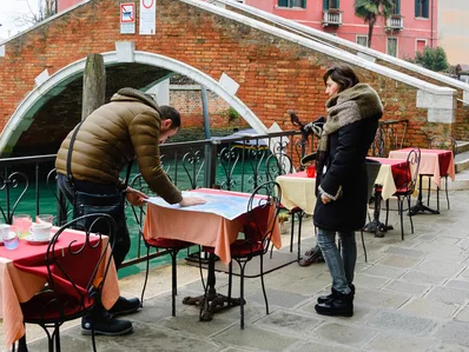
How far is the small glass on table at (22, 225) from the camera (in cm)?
295.1
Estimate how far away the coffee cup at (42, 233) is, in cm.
289.1
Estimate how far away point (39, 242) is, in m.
2.881
